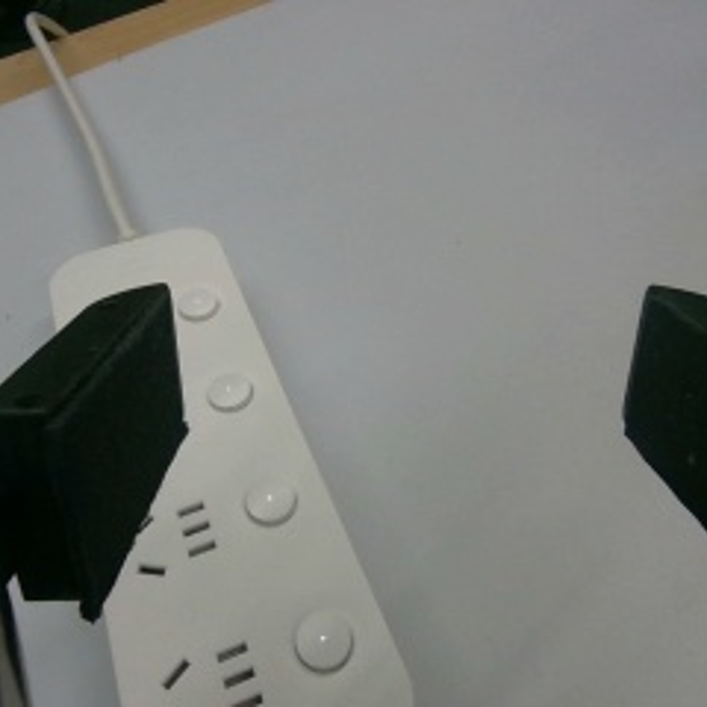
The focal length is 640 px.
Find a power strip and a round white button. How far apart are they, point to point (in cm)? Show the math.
Power strip: at (248, 625), depth ~ 16.5 cm
Round white button: at (325, 634), depth ~ 16.1 cm
Difference in the image plane ~ 2.0 cm
Depth difference = 16.5 - 16.1 = 0.4 cm
Straight-line distance = sqrt(difference in the image plane**2 + depth difference**2) = sqrt(2.0**2 + 0.4**2) = 2.0 cm
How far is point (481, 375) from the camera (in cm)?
25.6
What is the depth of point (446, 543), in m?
0.212
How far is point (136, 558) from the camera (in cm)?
17.6
